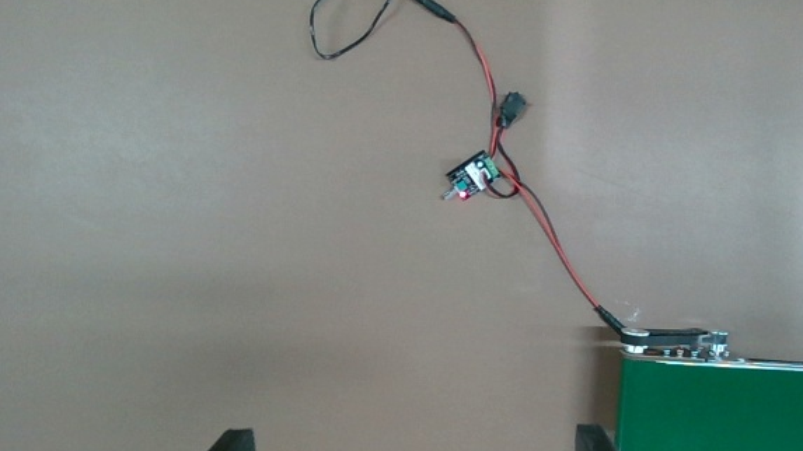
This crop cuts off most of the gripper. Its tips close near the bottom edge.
Input: Should the arm shift up or down, in the image from its camera, to be aimed at the small circuit board at (478, 171)?
Output: Up.
Input: Distance of the small circuit board at (478, 171) from the lens? I need it in cm.
Output: Around 58.4 cm.
Input: What lateral offset separates the small circuit board at (478, 171) from the gripper's fingertips? I need it in cm.
Output: Right: 3.7 cm.
